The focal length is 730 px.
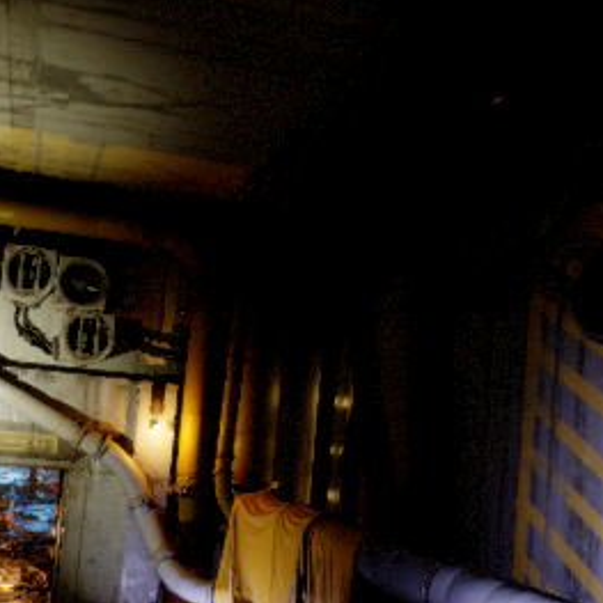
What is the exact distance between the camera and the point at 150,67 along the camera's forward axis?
26.5 feet

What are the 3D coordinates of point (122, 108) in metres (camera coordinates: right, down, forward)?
(-2.23, -2.33, 9.08)

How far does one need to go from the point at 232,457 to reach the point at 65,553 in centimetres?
334

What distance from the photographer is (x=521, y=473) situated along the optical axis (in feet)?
23.7

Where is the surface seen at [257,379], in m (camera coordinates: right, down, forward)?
(-0.74, 1.28, 11.74)

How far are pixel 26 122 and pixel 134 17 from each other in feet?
10.4

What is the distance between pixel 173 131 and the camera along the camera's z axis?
971cm

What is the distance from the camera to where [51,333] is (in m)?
11.5

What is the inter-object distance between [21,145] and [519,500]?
26.2ft

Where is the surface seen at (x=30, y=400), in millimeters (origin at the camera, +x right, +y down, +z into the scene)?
(-4160, 1514, 10660)

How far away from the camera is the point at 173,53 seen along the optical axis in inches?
306

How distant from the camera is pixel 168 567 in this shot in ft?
33.7

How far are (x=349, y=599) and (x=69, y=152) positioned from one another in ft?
23.6

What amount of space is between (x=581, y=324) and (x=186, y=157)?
595cm

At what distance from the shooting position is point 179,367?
40.2 feet

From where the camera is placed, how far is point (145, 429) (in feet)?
37.5

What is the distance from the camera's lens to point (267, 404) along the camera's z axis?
11.7 m
